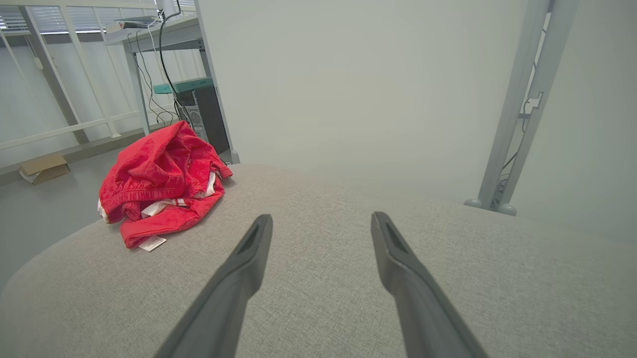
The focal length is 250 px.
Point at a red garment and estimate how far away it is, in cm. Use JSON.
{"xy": [160, 170], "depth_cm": 34.8}
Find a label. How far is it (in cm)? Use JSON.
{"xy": [153, 241], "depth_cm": 33.5}
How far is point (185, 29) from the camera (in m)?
1.021
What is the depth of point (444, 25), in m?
0.503
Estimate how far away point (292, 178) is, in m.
0.511
